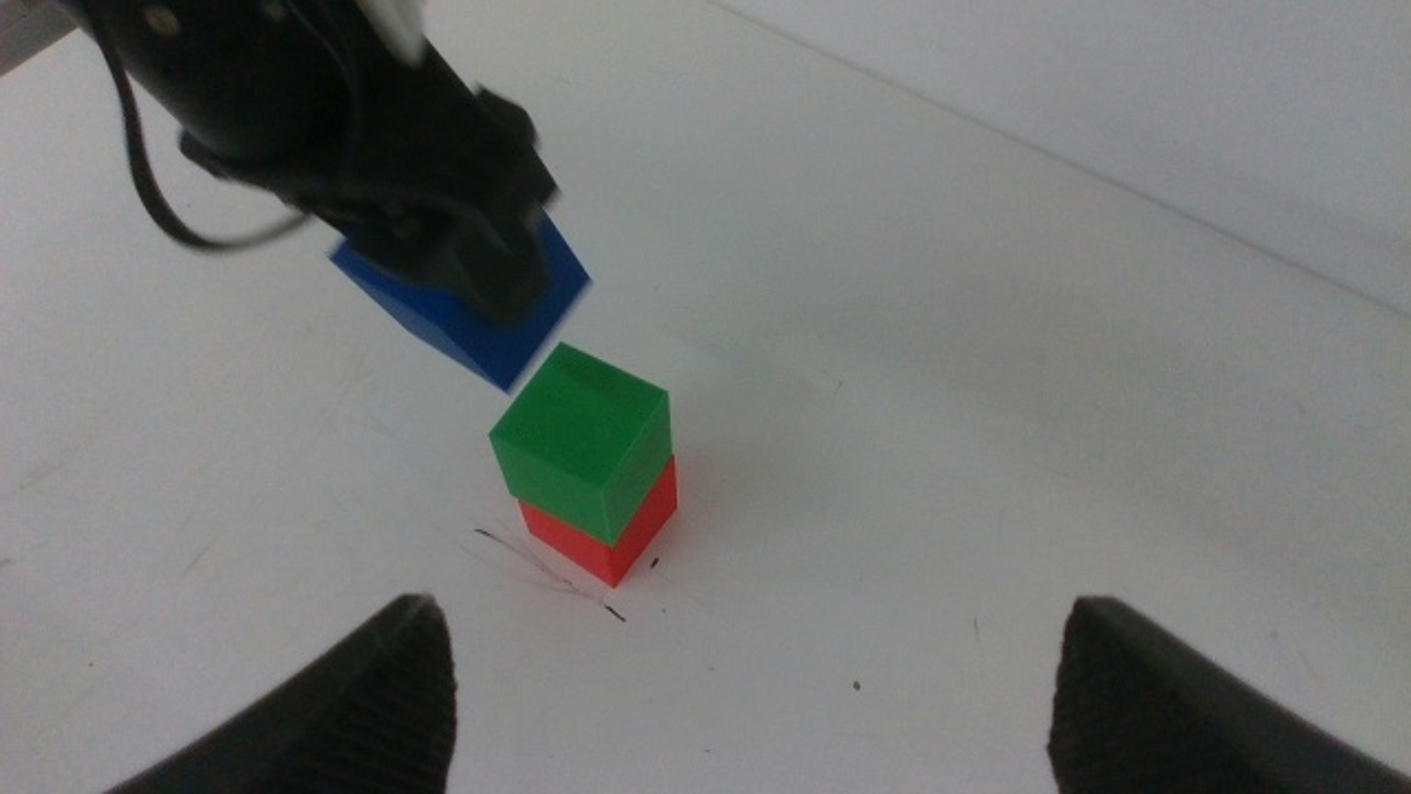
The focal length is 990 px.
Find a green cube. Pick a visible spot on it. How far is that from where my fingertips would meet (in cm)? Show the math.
Where the fingertips would meet: pixel (752, 671), depth ~ 11.9 cm
Green cube: pixel (580, 437), depth ~ 38.0 cm
Forward = object depth - fingertip depth = 38.0 - 11.9 = 26.1 cm
Right of the fingertips ~ -4.9 cm
Down from the fingertips ~ -1.8 cm
Straight-line distance = sqrt(forward**2 + right**2 + down**2) = sqrt(26.1**2 + (-4.9)**2 + (-1.8)**2) = 26.6 cm
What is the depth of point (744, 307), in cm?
54.4
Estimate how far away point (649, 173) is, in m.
0.607
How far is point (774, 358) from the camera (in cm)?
52.5
